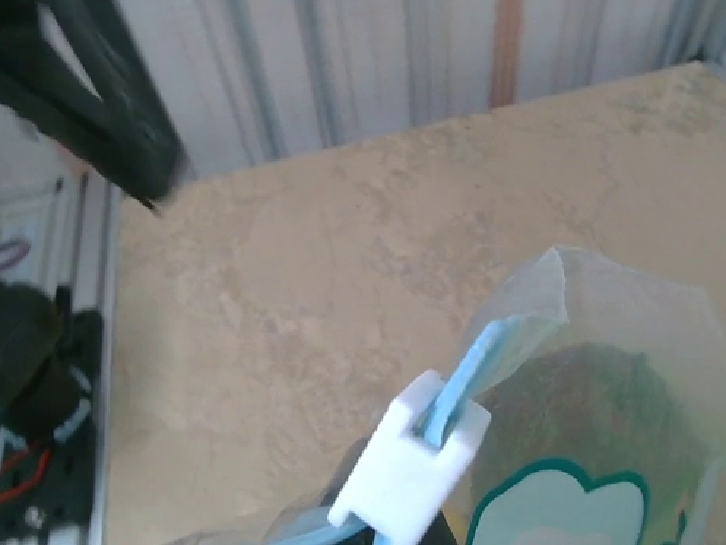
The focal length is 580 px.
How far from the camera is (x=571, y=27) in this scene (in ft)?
2.241

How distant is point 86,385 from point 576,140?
540 millimetres

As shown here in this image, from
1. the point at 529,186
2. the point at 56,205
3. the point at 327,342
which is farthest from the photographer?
the point at 56,205

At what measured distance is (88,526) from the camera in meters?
0.419

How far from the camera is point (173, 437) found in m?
0.456

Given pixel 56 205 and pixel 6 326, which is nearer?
pixel 6 326

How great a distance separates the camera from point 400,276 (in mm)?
531

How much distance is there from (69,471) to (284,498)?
0.567 ft

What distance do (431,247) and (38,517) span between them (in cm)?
38.5

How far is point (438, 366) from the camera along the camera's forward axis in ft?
1.535

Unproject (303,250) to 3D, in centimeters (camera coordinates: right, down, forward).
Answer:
(-5.9, -2.1, 56.8)

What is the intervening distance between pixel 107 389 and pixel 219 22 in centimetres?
37.6

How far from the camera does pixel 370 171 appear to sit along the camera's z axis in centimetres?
62.9

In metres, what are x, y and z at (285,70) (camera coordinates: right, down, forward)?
(-0.087, -0.226, 0.647)

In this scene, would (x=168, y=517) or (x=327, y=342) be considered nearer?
(x=168, y=517)

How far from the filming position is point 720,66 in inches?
27.54

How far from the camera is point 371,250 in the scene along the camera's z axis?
1.827ft
